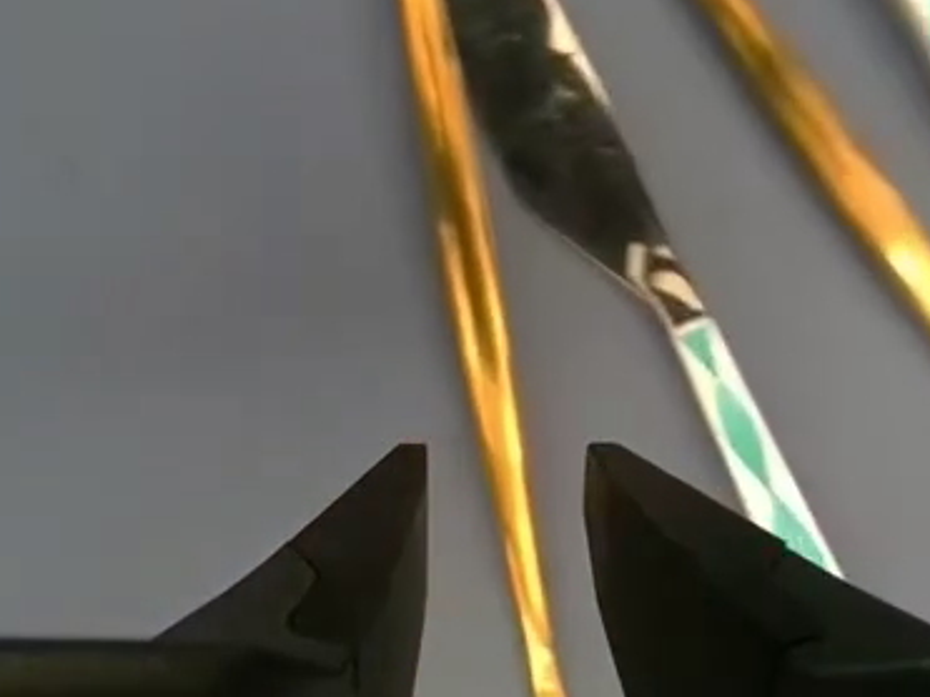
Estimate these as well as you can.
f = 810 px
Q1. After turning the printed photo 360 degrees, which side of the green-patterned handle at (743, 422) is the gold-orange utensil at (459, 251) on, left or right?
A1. Left.

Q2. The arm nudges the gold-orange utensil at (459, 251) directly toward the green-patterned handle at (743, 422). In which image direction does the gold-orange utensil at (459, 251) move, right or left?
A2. Right.

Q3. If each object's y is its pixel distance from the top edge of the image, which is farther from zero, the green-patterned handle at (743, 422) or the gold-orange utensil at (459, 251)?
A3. The green-patterned handle.

